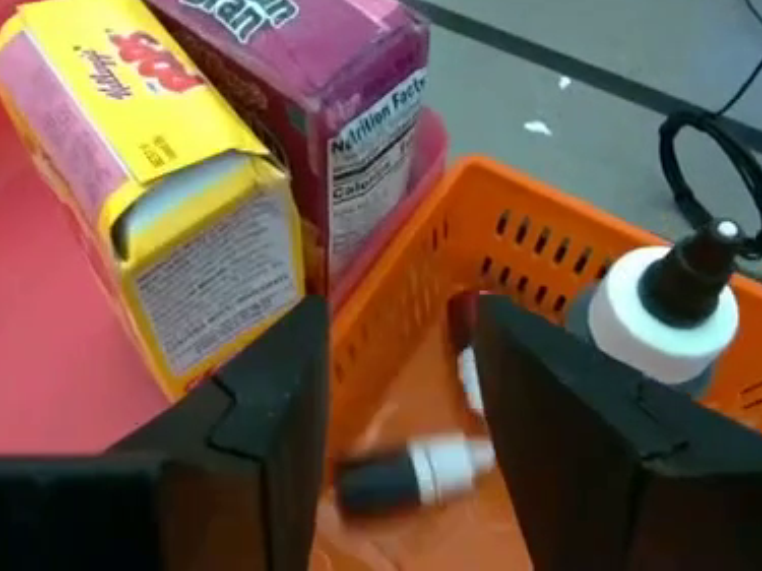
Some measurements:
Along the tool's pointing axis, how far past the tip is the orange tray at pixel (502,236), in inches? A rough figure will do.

About 4 in.

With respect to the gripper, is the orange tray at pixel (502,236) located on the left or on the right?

Right.

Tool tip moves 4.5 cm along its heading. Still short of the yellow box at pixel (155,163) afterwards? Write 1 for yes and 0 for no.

0

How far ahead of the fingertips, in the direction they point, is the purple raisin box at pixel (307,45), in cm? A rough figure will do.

About 6 cm.

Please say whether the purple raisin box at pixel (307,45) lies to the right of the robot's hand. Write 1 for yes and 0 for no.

0

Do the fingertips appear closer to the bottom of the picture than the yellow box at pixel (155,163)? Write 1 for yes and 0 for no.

1.

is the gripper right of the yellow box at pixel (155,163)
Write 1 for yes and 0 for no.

1

